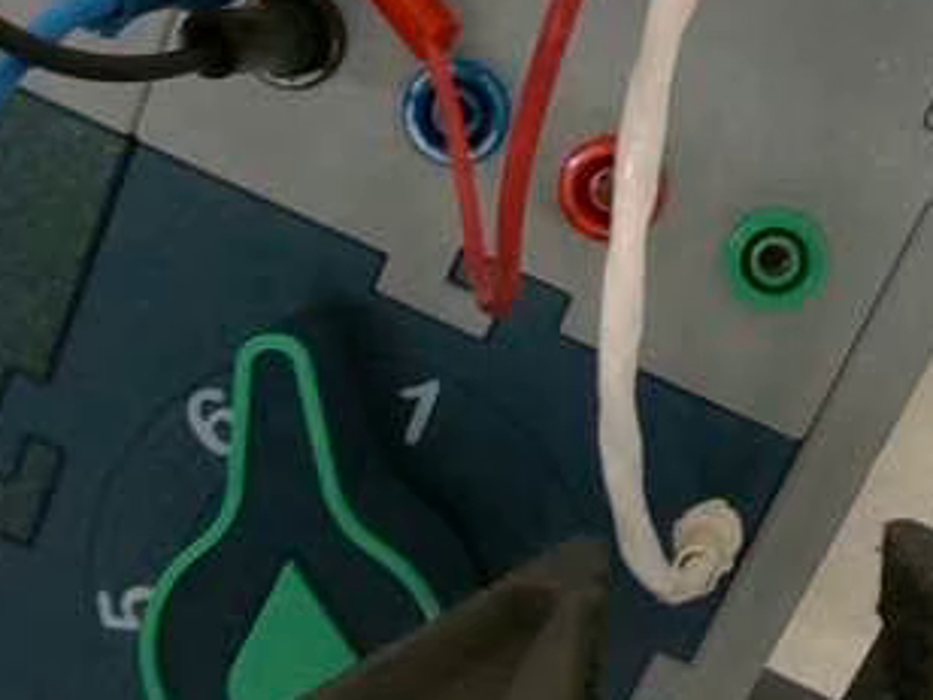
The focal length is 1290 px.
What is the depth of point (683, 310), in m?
0.174
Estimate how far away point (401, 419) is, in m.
0.179
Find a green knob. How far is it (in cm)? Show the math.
Location: (280, 637)
Opposite edges: (140, 632), (369, 457)
Apparent size = sqrt((369 - 140)**2 + (632 - 457)**2) = 288 px
Real size ~ 3.7 cm
Depth = focal length * real size / apparent size = 1290 * 3.7 / 288 = 16.6 cm
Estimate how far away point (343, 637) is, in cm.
16.5
